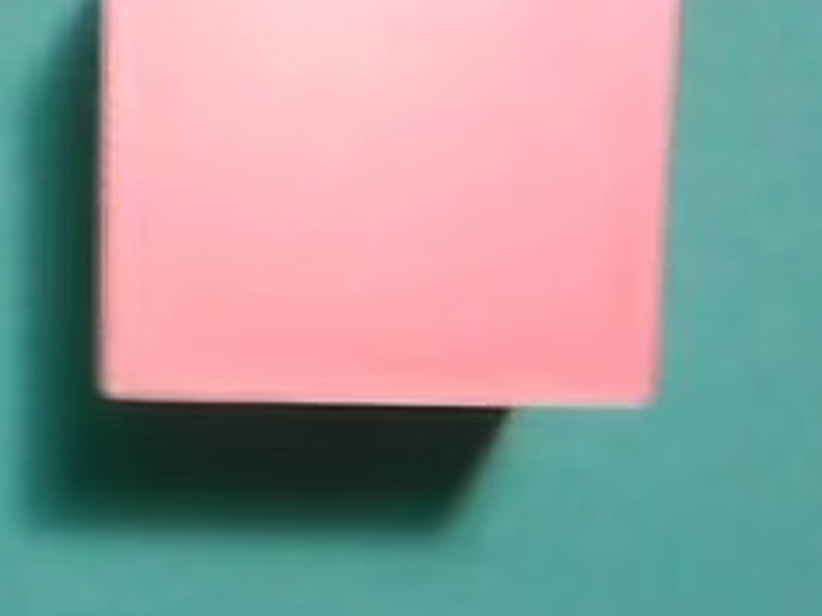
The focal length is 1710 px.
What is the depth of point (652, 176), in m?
0.092
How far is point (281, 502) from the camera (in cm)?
12.5
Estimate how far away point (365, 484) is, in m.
0.125
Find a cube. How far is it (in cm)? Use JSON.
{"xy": [390, 40], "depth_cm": 9.1}
